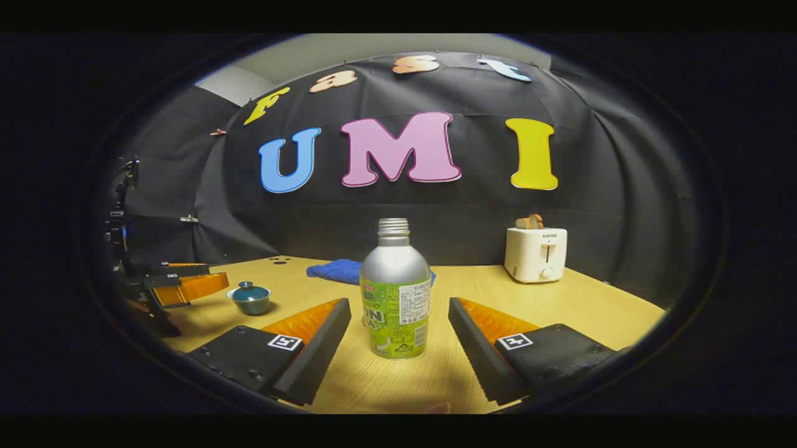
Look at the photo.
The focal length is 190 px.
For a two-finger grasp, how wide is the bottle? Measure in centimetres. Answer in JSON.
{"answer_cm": 6.1}
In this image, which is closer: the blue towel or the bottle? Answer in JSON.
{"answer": "bottle"}
